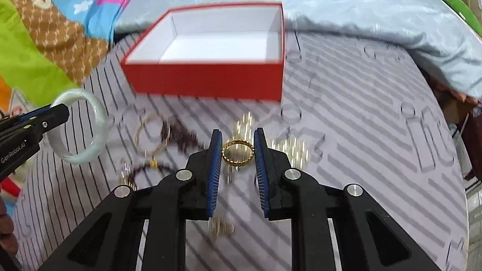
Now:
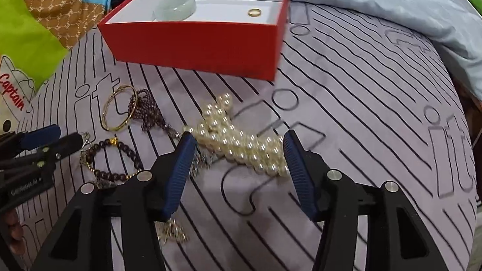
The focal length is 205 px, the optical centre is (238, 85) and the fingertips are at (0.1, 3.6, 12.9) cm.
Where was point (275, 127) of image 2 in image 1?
[287, 133]
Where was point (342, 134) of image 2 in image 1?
[338, 132]
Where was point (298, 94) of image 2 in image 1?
[301, 107]
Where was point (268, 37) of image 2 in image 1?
[275, 70]
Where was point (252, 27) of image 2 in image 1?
[261, 63]
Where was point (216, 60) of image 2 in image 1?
[232, 89]
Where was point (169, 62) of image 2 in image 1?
[189, 93]
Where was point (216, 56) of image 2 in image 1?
[232, 86]
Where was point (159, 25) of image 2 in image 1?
[178, 64]
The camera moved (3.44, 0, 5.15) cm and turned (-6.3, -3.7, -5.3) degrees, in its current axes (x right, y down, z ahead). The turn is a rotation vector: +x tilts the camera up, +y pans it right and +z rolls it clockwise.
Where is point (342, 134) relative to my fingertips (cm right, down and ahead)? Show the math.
In image 1: (338, 132)
Lens distortion: too large to triangulate
Estimated depth ≈ 15.9 cm
Right of the camera ≈ 9.1 cm
Down from the camera ≈ 4.2 cm
Offset = (right, down, depth) − fingertips = (9.1, 4.2, 15.9) − (0.1, 3.6, 12.9) = (9.0, 0.6, 3.0) cm
Is that point where the fingertips would close? no
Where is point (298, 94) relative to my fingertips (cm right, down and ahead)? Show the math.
In image 1: (301, 107)
Lens distortion: small
With the camera's turn undone = (301, 107) rotated by (6.3, 3.7, 5.3) degrees = (314, 91)
Shift in x = 314 − 298 = 16 px
Pixels from centre = 314 − 238 = 76 px
Depth = (focal length × move right − pixels from centre × move ahead) ÷ shift = (205 × 3.44 − 76 × 5.15) ÷ 16 = (705.2 − 391.4) ÷ 16 = 313.8 ÷ 16 = 19.6 cm
Right of the camera ≈ 5.9 cm
Down from the camera ≈ 0.8 cm
Offset = (right, down, depth) − fingertips = (5.9, 0.8, 19.6) − (0.1, 3.6, 12.9) = (5.8, -2.8, 6.7) cm
Is that point where the fingertips would close? no
